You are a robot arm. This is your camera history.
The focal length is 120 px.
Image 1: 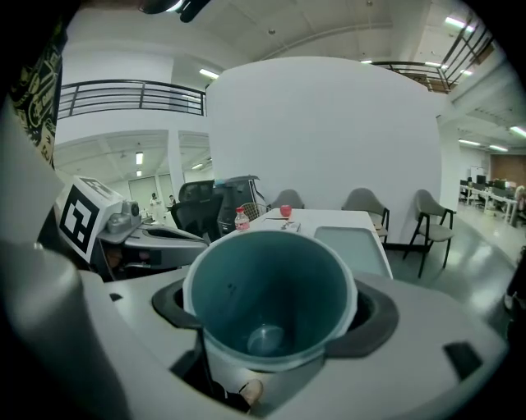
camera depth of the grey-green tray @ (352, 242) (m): 0.4
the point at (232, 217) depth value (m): 1.5
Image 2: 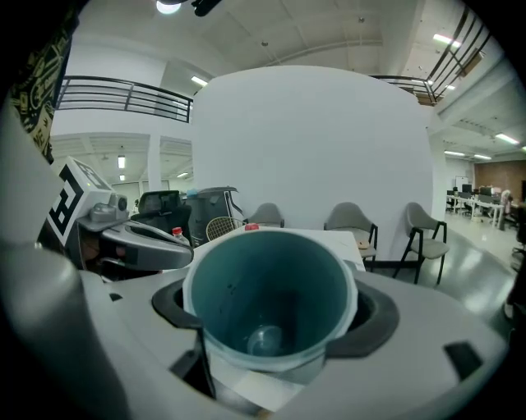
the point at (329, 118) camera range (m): 1.2
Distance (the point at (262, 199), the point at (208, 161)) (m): 1.4
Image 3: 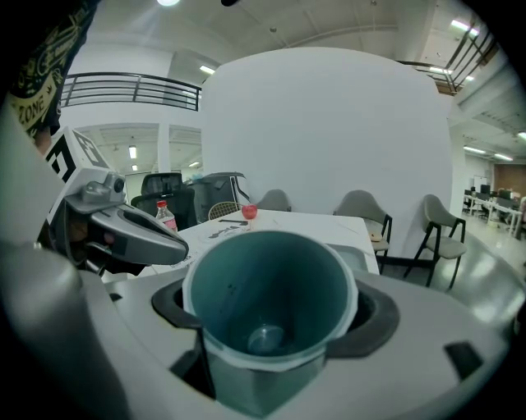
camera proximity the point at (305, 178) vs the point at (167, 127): point at (305, 178)
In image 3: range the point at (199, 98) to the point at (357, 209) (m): 4.1
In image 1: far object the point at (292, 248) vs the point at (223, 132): point at (223, 132)
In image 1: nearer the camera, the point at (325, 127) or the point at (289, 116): point at (325, 127)
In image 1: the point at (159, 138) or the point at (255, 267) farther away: point at (159, 138)
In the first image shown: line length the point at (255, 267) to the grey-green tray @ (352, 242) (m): 0.5
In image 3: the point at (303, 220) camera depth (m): 0.5
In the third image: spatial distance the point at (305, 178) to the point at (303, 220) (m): 1.0
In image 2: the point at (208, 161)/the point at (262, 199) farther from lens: point at (208, 161)
